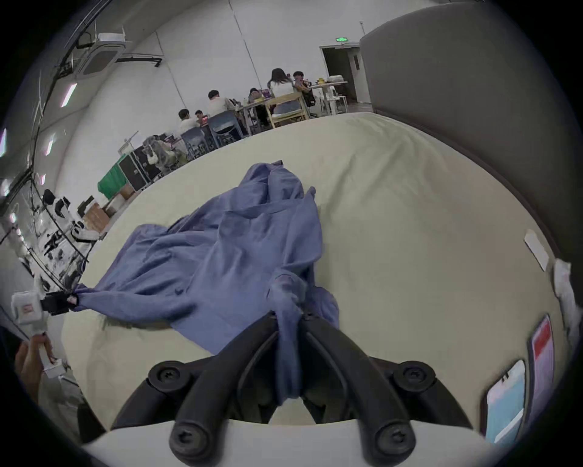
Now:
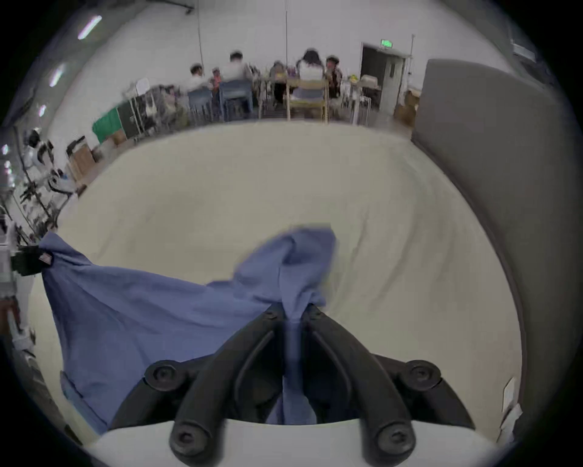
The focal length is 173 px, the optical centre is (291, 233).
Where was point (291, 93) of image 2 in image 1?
[272, 112]
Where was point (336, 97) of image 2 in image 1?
[313, 104]
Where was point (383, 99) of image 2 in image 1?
[358, 91]
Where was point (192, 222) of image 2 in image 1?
[213, 194]
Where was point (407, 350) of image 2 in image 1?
[366, 203]
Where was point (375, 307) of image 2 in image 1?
[333, 188]
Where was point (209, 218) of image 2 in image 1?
[224, 188]
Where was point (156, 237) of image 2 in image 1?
[190, 209]
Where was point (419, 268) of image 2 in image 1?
[367, 167]
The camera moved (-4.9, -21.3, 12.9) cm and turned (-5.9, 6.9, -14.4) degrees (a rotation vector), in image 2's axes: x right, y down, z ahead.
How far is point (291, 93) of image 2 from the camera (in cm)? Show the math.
Match in image 1: (272, 112)
Lens distortion: too large to triangulate
Depth by eye ≈ 192.1 cm
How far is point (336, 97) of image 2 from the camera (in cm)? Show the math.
Match in image 1: (313, 104)
Lens distortion: too large to triangulate
Depth by eye ≈ 300.8 cm
